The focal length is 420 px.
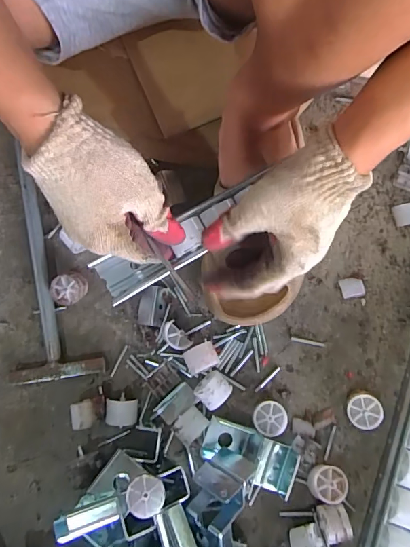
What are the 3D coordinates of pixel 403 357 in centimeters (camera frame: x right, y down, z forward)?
(22.1, 9.4, 46.8)

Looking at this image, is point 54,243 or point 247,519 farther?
point 54,243

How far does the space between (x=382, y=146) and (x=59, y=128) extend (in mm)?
214

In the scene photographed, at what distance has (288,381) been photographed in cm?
46.7

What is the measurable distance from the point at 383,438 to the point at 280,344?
5.76 inches

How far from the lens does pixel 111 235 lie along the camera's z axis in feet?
1.038

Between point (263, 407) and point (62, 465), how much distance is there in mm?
224

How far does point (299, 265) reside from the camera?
331 mm

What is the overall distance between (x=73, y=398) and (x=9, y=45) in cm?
34.5

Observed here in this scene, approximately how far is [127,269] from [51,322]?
12.8 cm

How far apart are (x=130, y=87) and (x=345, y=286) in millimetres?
350

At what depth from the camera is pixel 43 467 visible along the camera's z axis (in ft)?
1.487

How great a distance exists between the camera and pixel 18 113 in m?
0.271

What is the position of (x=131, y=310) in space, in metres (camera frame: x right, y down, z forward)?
(-0.084, 0.042, 0.481)

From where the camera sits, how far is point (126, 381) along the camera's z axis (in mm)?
468

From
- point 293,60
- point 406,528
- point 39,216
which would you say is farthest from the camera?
point 39,216

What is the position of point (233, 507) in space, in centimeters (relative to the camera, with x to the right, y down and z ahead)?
(2.7, 22.4, 40.4)

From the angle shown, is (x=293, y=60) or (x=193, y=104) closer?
(x=293, y=60)

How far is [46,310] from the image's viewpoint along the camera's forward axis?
465 mm

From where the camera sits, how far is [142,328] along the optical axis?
1.552ft

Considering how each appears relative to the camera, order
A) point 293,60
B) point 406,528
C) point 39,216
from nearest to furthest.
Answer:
point 293,60, point 406,528, point 39,216

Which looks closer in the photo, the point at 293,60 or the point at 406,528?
the point at 293,60

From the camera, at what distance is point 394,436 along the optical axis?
0.445 m
